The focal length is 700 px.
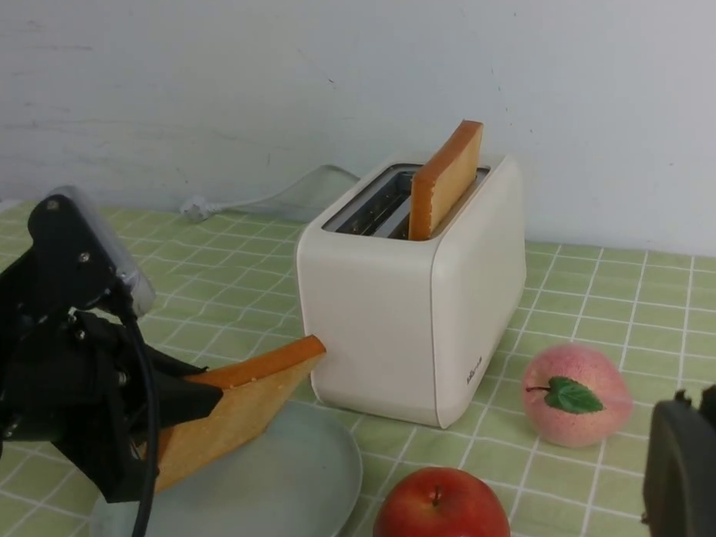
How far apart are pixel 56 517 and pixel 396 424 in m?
0.257

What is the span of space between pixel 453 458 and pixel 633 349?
0.207 meters

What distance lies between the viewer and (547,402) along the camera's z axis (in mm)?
487

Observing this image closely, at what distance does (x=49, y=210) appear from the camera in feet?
1.166

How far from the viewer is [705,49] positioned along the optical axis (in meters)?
0.661

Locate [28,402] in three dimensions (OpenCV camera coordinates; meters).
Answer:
(-0.154, 0.063, 0.344)

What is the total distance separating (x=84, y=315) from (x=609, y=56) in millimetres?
568

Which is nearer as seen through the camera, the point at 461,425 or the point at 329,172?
the point at 461,425

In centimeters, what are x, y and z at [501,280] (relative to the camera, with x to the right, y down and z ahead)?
(12.0, 1.0, 57.9)

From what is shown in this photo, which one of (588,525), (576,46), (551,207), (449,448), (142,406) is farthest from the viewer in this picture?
(551,207)

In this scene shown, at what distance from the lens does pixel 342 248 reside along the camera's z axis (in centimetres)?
49.2

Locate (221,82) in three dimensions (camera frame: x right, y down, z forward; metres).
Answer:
(-0.175, -0.239, 0.930)

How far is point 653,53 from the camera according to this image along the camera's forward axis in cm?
68.4

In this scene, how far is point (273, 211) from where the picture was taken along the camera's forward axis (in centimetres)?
99.0

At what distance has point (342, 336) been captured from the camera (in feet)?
1.691

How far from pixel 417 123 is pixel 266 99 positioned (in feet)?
0.675

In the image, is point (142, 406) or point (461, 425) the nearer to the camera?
point (142, 406)

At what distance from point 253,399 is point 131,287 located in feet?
0.506

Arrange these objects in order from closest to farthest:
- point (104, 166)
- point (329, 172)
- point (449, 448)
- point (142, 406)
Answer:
point (142, 406), point (449, 448), point (329, 172), point (104, 166)

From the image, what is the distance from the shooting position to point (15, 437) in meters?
0.348

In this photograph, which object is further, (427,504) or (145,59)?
(145,59)

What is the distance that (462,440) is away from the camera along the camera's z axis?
1.758 ft
